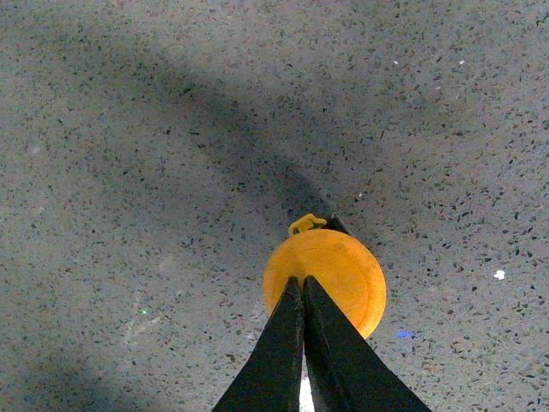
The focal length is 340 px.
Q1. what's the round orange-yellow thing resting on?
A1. It's resting on a grey speckled surface.

Q2. If I'm looking through this camera, how far away is the spot at (x=129, y=394) in m?
A2. 0.196 meters

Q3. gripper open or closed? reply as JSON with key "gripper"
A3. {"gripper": "closed"}

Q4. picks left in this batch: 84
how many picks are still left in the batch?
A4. There are 84 picks left in the batch.

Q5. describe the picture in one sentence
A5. A round orange-yellow object with a small yellow loop sits on a grey speckled surface, with dark gripper fingers reaching in from the bottom edge.

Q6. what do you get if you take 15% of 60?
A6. 9

Q7. please estimate depth for the spot at (x=55, y=43)
[m]
A7. 0.196 meters

Q8. Length of the straight line joining the orange-yellow cap at (x=339, y=270) and the spot at (x=356, y=84) in m?
A8. 0.104 meters

Q9. please estimate depth for the orange-yellow cap at (x=339, y=270)
[m]
A9. 0.096 meters

